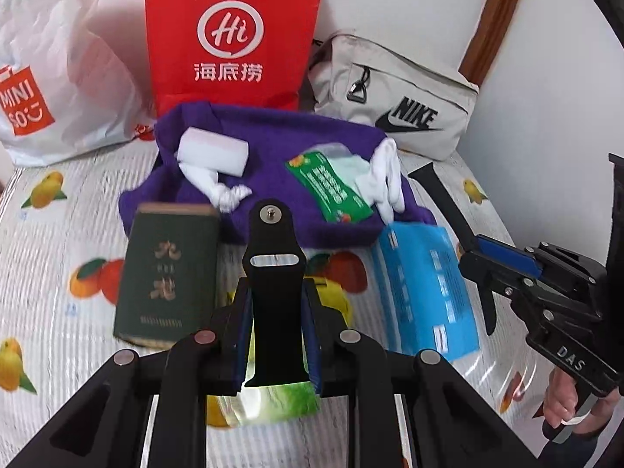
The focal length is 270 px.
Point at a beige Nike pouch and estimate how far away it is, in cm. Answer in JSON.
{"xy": [397, 94], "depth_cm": 37.4}
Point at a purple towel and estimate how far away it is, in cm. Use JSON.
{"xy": [280, 159], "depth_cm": 36.7}
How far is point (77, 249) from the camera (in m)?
0.241
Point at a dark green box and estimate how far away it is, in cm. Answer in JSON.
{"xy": [169, 272], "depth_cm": 18.8}
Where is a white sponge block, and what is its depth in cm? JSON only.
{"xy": [212, 151], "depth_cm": 29.7}
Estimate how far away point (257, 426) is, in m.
0.179
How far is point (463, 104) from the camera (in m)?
0.394
